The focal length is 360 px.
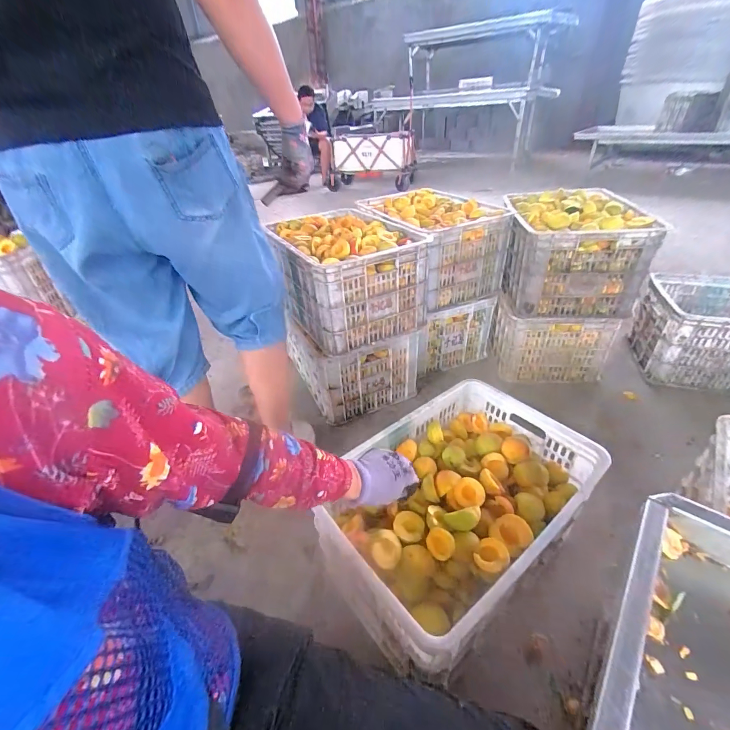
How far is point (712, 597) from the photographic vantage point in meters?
0.39

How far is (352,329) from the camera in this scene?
3.329ft

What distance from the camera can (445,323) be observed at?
126.2 centimetres

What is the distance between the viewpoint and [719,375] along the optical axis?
47.65 inches

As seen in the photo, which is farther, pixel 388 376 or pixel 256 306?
pixel 388 376

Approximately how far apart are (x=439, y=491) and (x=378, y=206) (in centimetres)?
113.7

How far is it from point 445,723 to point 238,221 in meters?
0.80

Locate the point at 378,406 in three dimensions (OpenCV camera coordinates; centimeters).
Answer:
(4.8, 14.3, 123.9)

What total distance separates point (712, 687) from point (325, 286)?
2.805 ft

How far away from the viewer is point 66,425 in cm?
16.7

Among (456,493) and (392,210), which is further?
(392,210)

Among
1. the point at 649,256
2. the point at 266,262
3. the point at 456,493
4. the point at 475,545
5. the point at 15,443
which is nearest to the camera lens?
the point at 15,443

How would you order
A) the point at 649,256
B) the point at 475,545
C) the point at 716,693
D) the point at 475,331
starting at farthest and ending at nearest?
1. the point at 475,331
2. the point at 649,256
3. the point at 475,545
4. the point at 716,693

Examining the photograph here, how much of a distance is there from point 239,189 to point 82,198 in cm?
25.1

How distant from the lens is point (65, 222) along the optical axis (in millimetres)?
600

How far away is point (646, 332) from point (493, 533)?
1149 millimetres

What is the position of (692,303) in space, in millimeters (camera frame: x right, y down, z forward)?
(1280, -239, 1401)

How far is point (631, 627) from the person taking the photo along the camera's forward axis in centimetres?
32.8

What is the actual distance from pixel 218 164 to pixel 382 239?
485mm

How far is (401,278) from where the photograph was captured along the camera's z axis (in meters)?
1.01

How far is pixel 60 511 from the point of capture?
17.1 centimetres

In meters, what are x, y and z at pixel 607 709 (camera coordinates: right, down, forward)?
(0.197, 0.279, 0.290)

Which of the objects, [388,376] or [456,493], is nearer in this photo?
[456,493]
